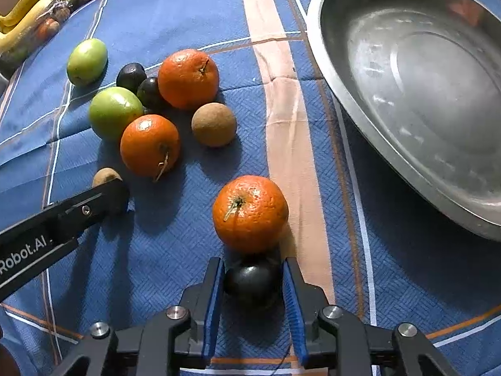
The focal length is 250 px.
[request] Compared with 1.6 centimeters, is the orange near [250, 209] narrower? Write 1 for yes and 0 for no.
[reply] 0
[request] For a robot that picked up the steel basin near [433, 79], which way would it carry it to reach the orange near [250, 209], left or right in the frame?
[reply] Left
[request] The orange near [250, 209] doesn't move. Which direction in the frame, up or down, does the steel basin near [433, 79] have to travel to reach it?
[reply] Down
